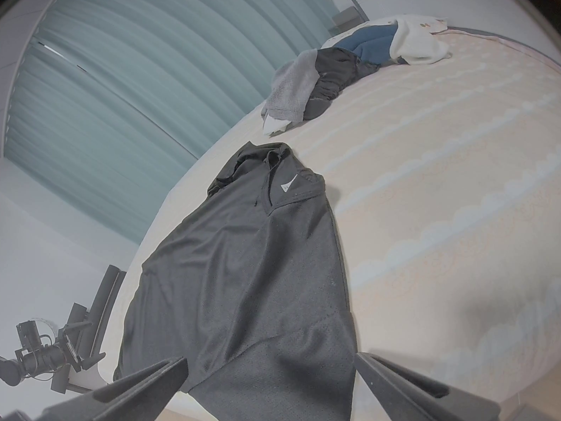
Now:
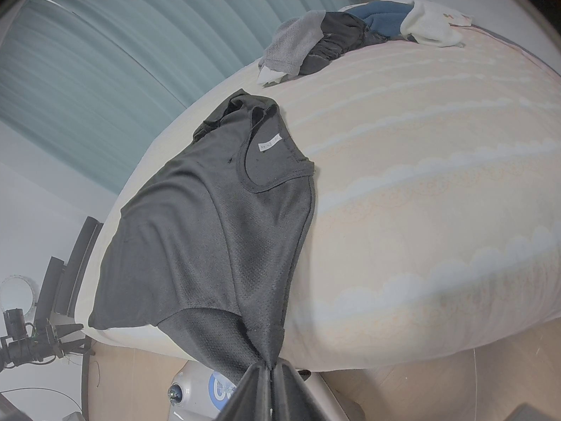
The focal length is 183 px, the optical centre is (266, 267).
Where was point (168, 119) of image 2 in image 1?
[181, 171]
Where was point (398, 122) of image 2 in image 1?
[421, 166]
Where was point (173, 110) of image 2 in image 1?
[184, 162]
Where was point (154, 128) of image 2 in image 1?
[168, 180]
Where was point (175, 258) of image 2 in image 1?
[205, 332]
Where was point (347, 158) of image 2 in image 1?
[378, 217]
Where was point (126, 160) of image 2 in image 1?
[144, 211]
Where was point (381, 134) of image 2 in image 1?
[407, 183]
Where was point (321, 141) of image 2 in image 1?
[345, 197]
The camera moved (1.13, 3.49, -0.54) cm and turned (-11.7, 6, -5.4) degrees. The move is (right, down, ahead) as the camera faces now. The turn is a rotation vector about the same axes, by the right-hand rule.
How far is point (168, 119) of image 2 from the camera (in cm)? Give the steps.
Match in image 1: (181, 171)
Lens distortion: too large to triangulate
Estimated depth ≈ 124.5 cm
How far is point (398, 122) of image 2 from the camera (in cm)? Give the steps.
Match in image 1: (421, 166)
Lens distortion: too large to triangulate
Estimated depth ≈ 11.9 cm
